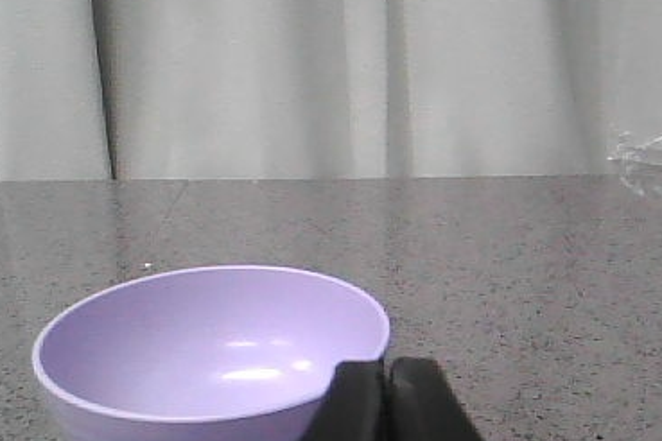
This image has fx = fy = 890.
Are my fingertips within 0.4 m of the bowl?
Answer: yes
